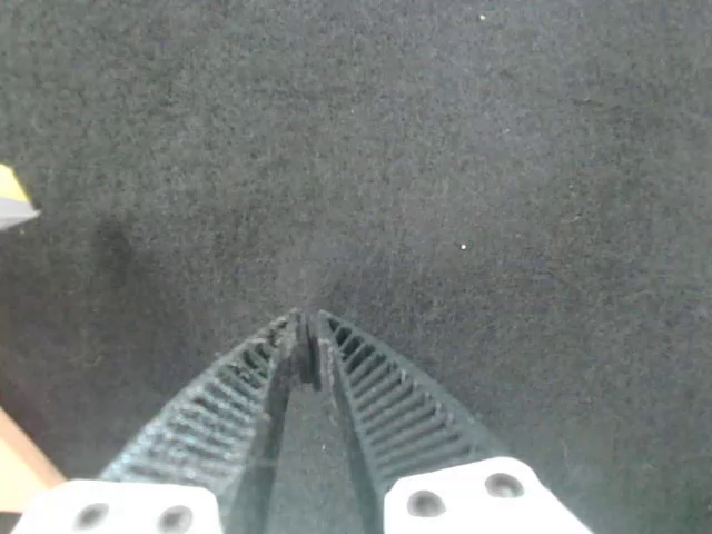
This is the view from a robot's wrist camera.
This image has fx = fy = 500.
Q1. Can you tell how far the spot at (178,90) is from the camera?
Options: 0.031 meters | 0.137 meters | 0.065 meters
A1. 0.137 meters

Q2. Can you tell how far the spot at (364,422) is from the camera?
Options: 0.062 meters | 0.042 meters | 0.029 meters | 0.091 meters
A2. 0.091 meters

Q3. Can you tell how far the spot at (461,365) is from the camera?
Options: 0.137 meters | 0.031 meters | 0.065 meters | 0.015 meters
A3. 0.137 meters

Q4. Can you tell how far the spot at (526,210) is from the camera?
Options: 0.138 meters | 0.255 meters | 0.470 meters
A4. 0.138 meters

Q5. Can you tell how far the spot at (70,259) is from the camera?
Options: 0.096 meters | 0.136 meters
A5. 0.136 meters

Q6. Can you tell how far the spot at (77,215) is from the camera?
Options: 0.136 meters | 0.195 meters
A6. 0.136 meters

